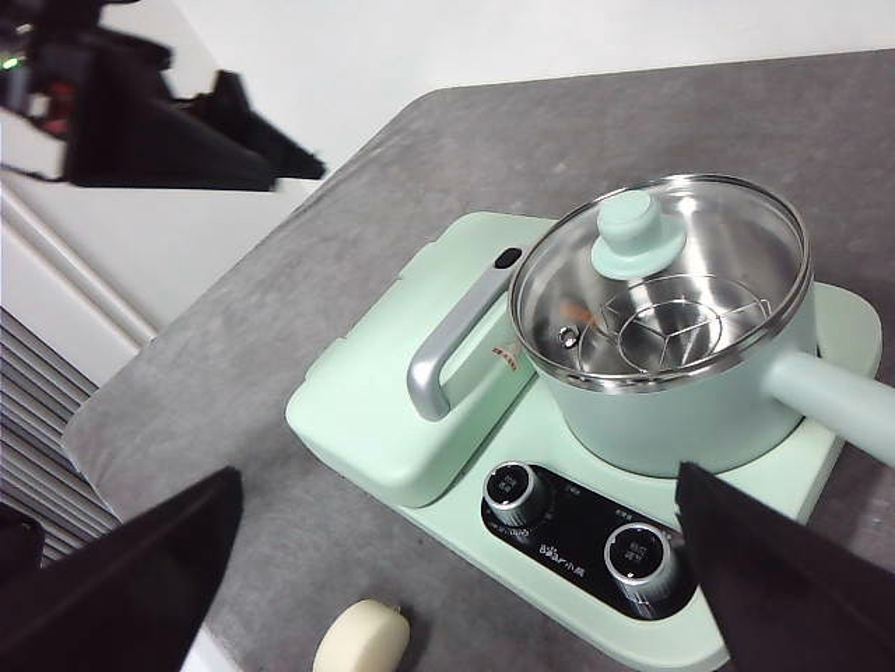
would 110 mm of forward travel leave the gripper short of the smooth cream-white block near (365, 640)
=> yes
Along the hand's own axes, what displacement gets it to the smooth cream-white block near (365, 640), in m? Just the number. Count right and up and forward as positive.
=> [-0.06, -0.24, 0.18]
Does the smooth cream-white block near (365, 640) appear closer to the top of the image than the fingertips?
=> no
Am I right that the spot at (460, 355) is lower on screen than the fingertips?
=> no
